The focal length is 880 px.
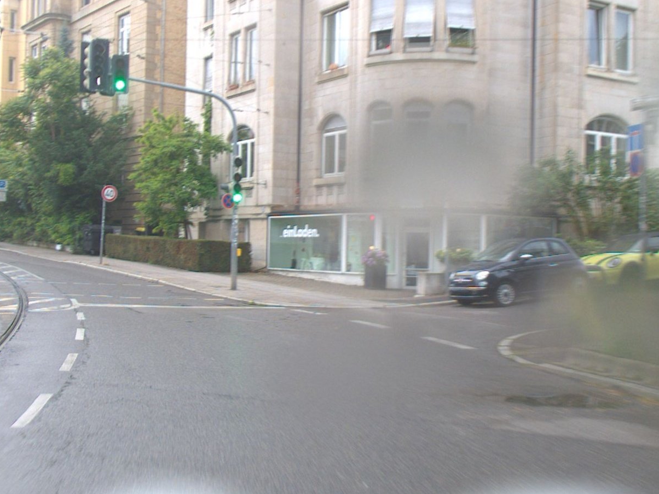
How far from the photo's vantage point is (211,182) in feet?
118

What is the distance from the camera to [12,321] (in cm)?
1598

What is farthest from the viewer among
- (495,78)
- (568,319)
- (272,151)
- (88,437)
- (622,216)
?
(272,151)

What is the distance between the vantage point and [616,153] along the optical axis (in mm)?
32604

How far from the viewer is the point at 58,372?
10406mm

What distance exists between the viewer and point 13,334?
562 inches

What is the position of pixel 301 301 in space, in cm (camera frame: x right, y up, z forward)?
(-73, -135, 2286)

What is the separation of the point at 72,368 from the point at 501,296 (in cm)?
1164

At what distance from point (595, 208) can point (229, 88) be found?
15201 mm

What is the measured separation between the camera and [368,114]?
28.8m

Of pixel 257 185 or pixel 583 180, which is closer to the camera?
pixel 583 180

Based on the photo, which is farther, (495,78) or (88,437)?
(495,78)

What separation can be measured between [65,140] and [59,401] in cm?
3953

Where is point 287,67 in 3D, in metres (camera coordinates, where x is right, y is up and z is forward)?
(-1.58, 6.39, 32.86)

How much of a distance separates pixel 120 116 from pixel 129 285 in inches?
958

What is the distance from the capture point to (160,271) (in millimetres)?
33436

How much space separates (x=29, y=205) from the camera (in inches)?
1954

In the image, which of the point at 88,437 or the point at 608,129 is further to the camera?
the point at 608,129

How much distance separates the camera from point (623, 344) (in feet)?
34.8

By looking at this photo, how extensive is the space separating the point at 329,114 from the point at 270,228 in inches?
178

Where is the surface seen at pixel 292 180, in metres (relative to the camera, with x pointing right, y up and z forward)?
(-1.39, 2.38, 32.97)

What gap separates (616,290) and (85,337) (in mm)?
13719

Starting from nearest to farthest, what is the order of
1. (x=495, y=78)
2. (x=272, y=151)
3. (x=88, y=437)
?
(x=88, y=437) → (x=495, y=78) → (x=272, y=151)
